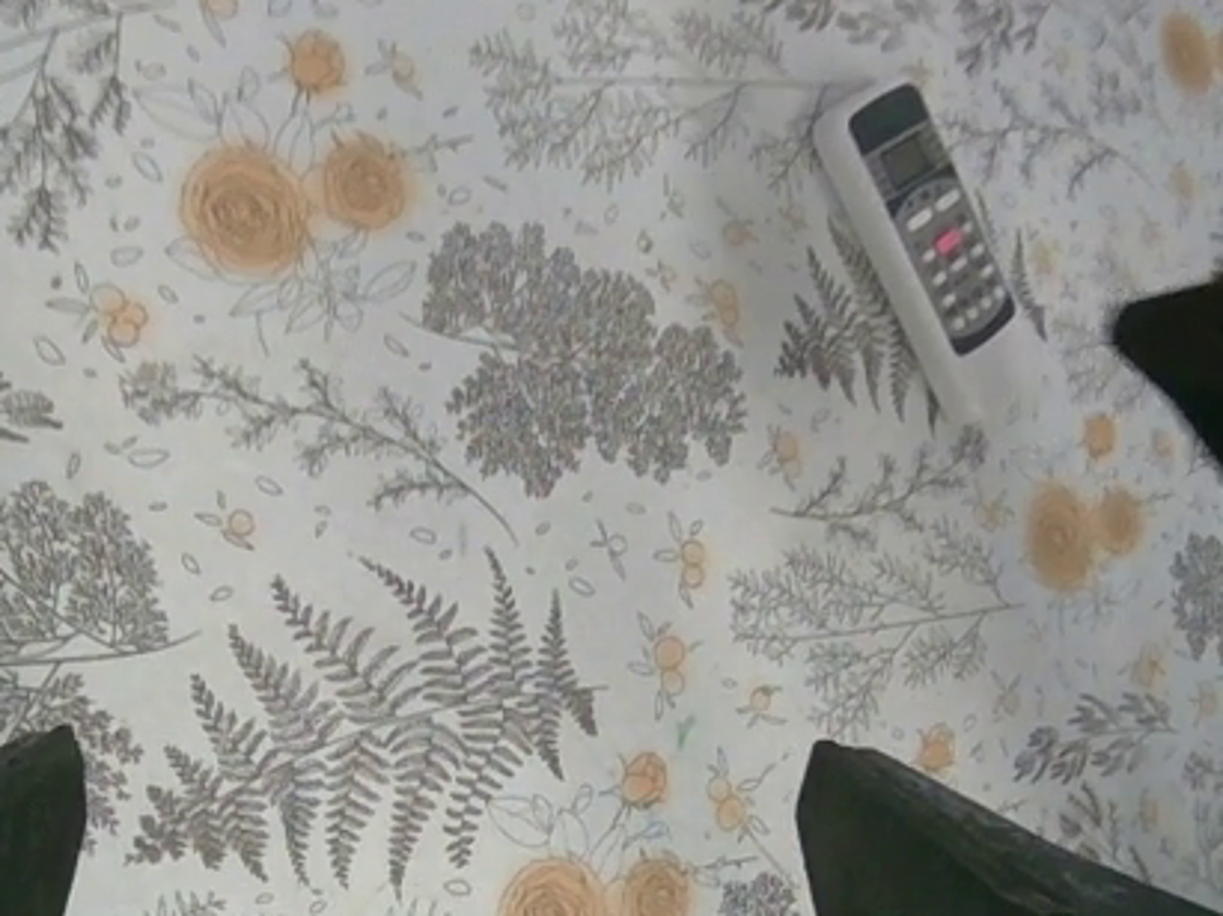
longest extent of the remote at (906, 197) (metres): 0.14
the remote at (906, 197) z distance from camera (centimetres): 49
